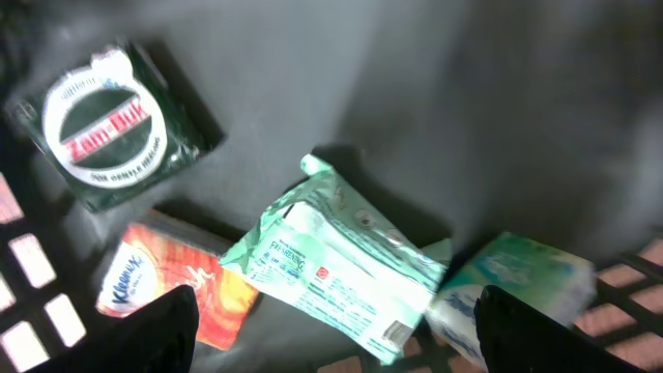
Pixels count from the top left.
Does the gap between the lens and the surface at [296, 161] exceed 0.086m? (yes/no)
Yes

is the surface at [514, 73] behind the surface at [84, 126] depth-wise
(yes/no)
Yes

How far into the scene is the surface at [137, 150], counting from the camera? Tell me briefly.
0.163m from the camera.

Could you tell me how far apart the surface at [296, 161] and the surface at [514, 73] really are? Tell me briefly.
Estimated: 0.136m.

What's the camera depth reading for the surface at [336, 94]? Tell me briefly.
I'd say 0.187m.

